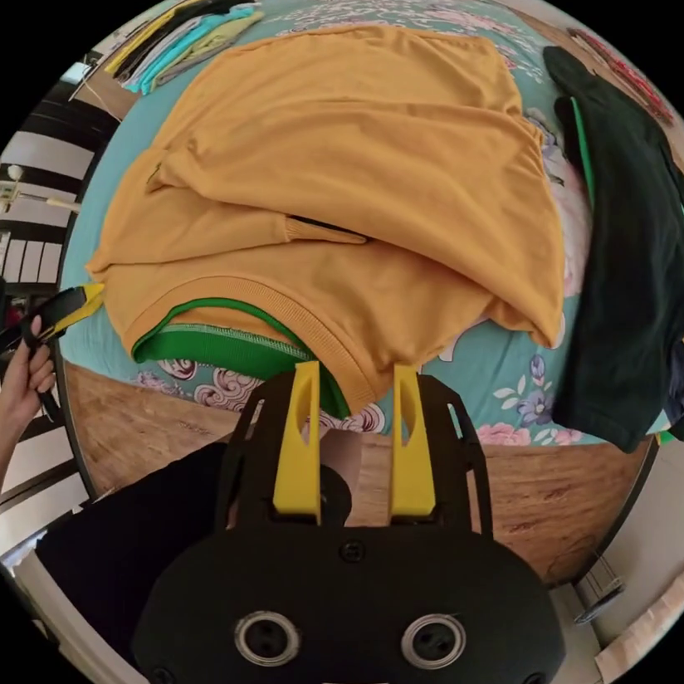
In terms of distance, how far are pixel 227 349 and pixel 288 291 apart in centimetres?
7.1

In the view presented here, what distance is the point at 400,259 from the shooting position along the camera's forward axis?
15.8 centimetres

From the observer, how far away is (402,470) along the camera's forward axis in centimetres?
6.4

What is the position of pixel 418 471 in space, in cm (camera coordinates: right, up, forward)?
(2.4, -4.0, 6.3)

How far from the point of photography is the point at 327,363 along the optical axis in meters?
0.15

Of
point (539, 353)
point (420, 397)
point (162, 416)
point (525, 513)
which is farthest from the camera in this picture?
point (162, 416)

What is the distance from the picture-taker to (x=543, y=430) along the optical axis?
5.97 inches

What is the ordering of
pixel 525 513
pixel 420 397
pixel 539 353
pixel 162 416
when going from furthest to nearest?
pixel 162 416
pixel 525 513
pixel 539 353
pixel 420 397

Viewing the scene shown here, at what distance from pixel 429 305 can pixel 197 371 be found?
0.685 ft

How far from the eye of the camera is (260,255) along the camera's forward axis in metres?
0.18

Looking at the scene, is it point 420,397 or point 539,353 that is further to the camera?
point 539,353

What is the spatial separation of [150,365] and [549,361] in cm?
39.7

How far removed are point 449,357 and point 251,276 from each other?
0.548ft

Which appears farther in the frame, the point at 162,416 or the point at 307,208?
the point at 162,416

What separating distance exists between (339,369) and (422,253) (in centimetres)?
9.3

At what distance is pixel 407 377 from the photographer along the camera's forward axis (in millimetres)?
101

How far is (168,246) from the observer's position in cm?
19.3

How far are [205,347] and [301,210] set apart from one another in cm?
13.8

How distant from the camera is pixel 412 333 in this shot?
146 millimetres

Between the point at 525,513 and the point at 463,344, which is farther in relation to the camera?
the point at 525,513

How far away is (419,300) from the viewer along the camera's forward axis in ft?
0.49

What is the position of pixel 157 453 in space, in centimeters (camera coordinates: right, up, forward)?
(-101.4, -57.0, 93.8)

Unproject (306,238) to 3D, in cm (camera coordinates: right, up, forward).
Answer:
(-2.8, 8.0, 17.3)
